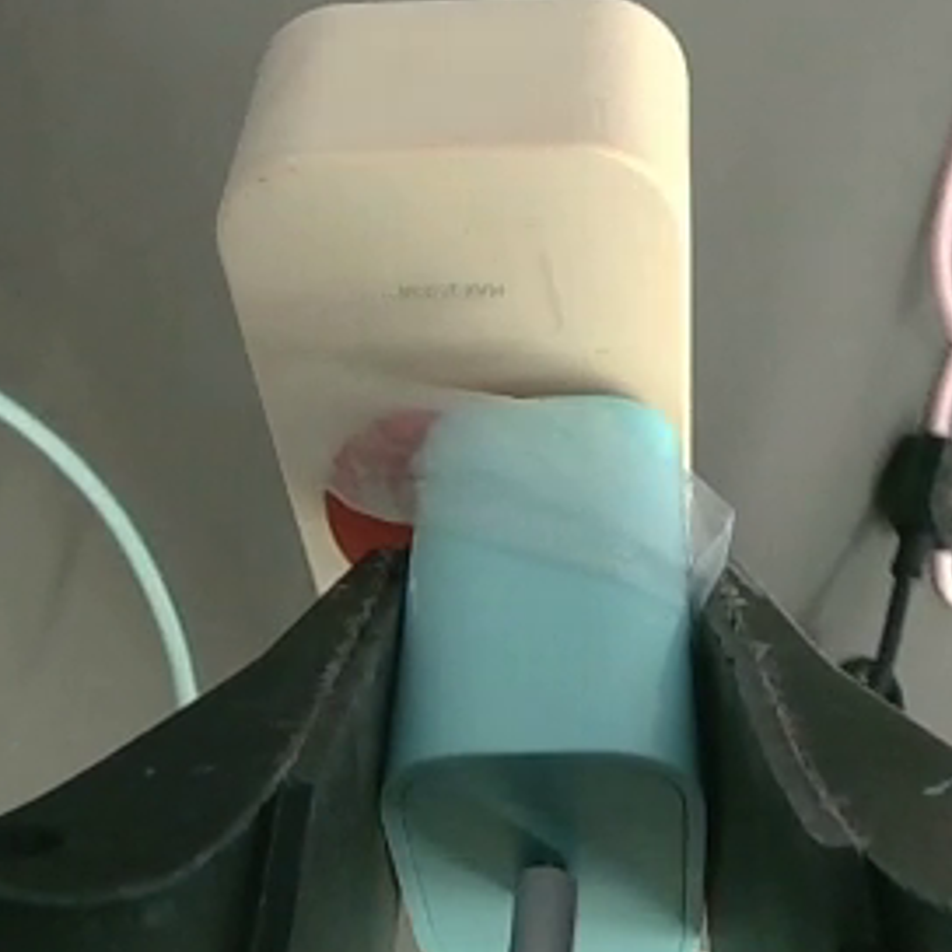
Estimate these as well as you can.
[INFO] the teal plug at 544,715 longest dimension: 43 millimetres
[INFO] estimated depth of the teal plug at 544,715: 118 millimetres
[INFO] the teal plug at 544,715 measured width: 26 millimetres
